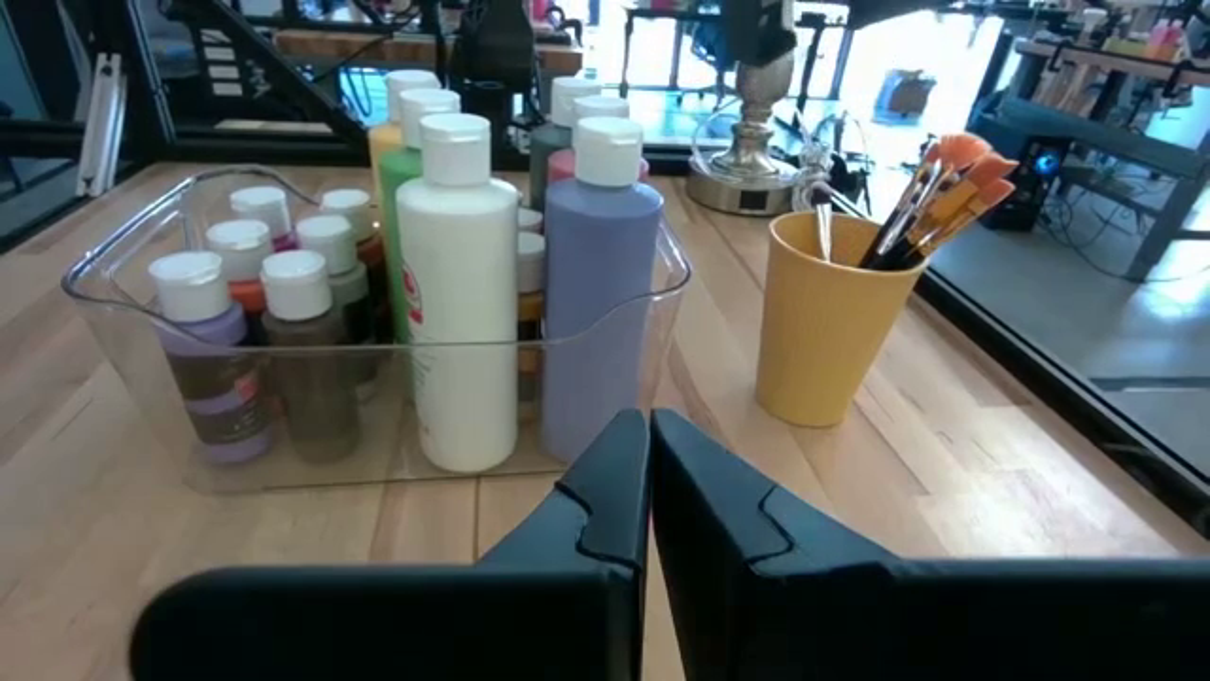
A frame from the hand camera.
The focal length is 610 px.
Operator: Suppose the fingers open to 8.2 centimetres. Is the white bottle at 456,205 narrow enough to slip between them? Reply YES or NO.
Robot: YES.
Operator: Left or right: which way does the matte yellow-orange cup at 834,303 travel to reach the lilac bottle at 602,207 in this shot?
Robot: Left.
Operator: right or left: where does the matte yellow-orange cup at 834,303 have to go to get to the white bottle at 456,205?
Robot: Left.
